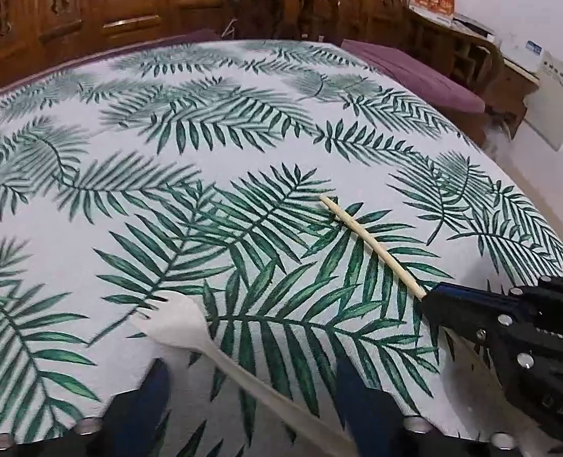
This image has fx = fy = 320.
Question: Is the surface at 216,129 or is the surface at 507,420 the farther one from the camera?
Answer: the surface at 216,129

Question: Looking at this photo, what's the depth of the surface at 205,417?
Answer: 112 mm

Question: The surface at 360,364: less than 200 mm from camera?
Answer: yes

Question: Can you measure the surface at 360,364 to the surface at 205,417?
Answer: 76 mm

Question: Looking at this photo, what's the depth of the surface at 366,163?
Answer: 256 mm

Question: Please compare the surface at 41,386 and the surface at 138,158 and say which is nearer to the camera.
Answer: the surface at 41,386

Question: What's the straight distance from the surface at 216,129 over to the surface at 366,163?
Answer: 130 mm

